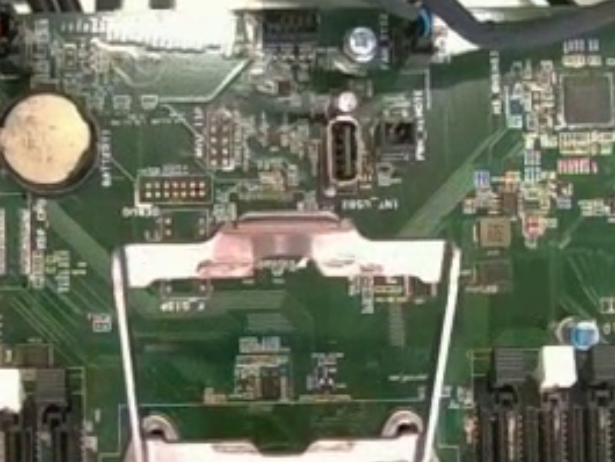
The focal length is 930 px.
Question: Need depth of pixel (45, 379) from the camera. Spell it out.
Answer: One hundred eighty-five millimetres

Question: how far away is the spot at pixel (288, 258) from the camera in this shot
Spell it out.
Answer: One hundred ninety-eight millimetres

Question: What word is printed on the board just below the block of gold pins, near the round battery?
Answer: Debug

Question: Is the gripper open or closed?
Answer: The gripper can't be seen in this photo, so there's no way to tell.

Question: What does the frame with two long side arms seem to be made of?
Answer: It seems to be made of shiny metal.

